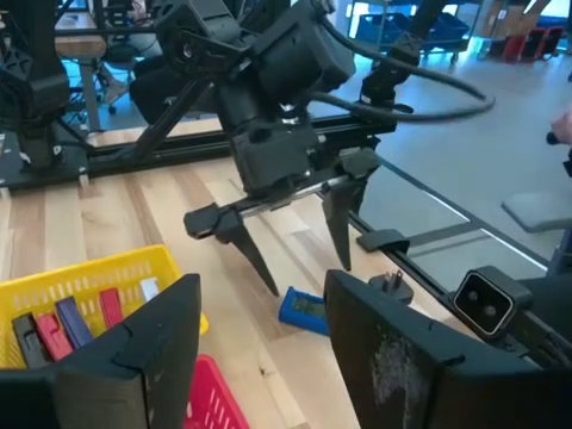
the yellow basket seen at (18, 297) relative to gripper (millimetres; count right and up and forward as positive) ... (-188, -115, 180)
